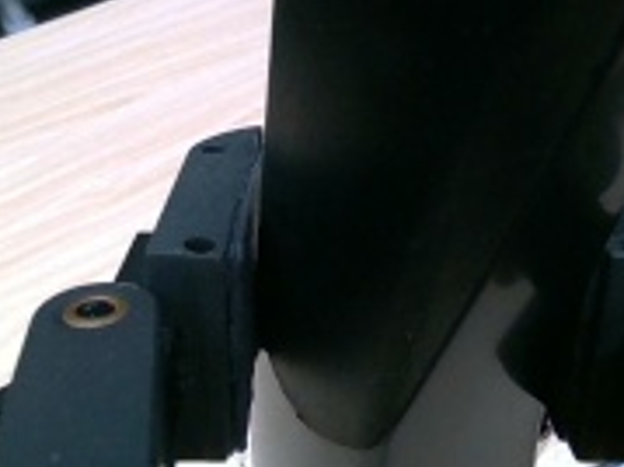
Depth to the black handle near x=500, y=40, please.
5.5 cm.
Depth to the point at x=74, y=444, please.
5.8 cm.
Depth to the point at x=604, y=364, please.
8.2 cm.
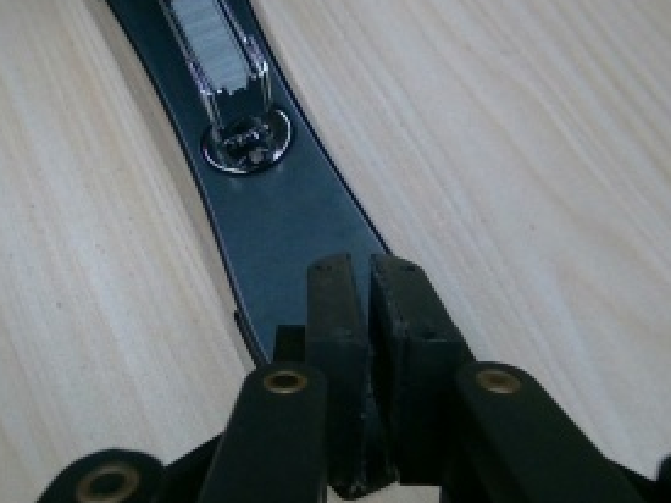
Depth to the point at x=203, y=240, please.
16.9 cm.
Depth to the point at x=30, y=137, please.
17.7 cm.
Depth to the point at x=184, y=333, please.
16.1 cm.
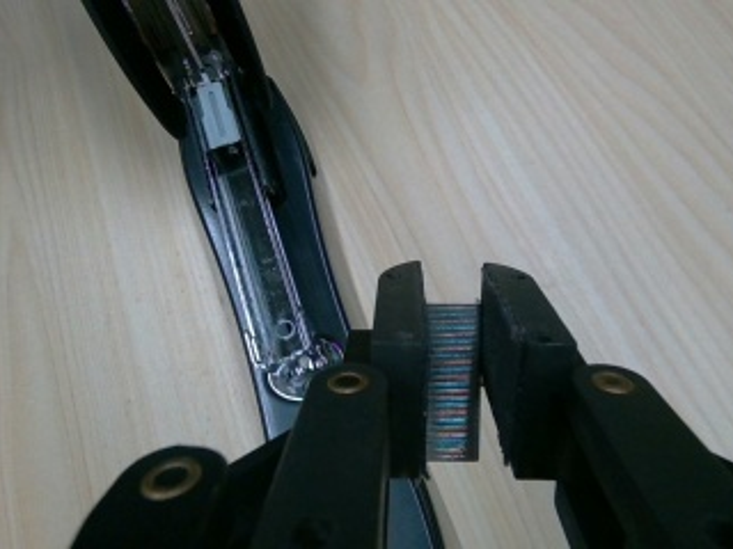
Depth to the staple strip near x=452, y=380, please.
9.4 cm.
Depth to the point at x=539, y=94, please.
22.6 cm.
Depth to the point at x=358, y=239, please.
21.3 cm.
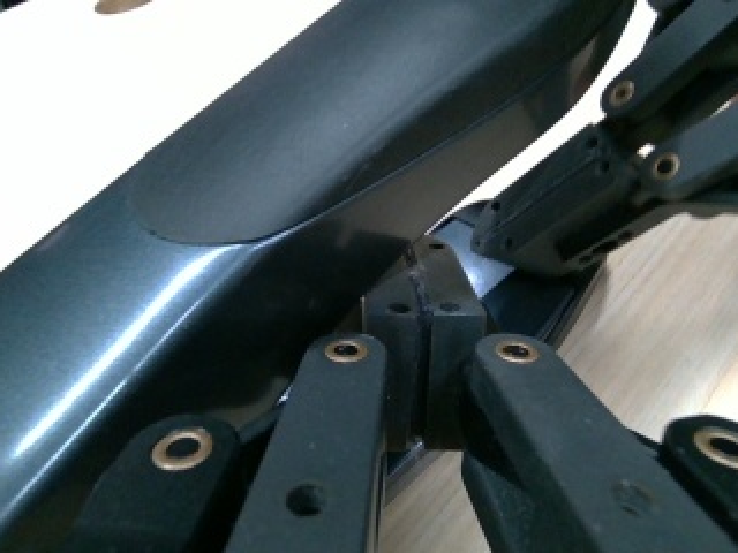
Depth to the case near x=261, y=217, please.
6.1 cm.
Depth to the point at x=360, y=418, please.
6.2 cm.
Depth to the point at x=164, y=319, please.
5.8 cm.
